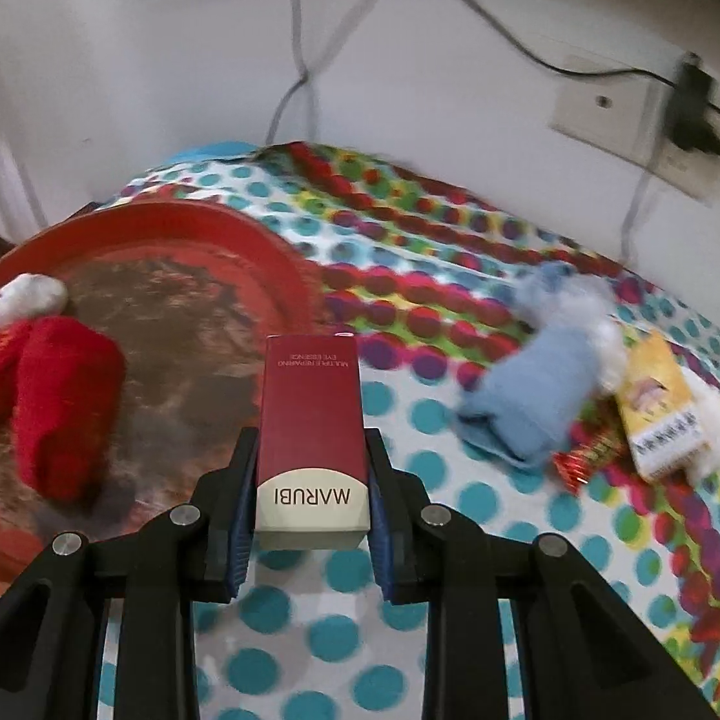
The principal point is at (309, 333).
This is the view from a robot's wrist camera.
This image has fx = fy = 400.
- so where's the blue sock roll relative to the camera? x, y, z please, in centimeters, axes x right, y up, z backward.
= (11.9, -3.9, -18.7)
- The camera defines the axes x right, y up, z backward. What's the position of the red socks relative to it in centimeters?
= (-13.0, -3.3, -16.9)
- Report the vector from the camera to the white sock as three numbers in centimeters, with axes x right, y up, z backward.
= (-21.0, 3.0, -24.5)
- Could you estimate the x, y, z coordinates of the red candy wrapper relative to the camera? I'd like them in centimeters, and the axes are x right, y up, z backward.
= (15.8, -6.8, -17.6)
